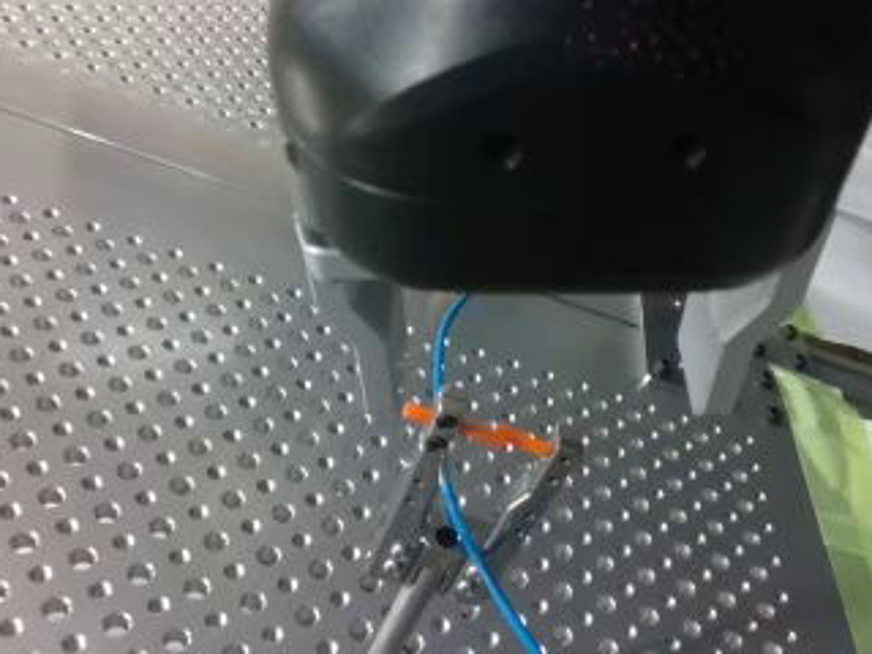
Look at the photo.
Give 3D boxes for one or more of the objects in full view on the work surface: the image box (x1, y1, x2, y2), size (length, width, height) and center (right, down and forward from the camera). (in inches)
metal clamp: [368, 387, 469, 583], [0.6, 0.3, 6.5], [-0.7, 3.0, 8.6] in

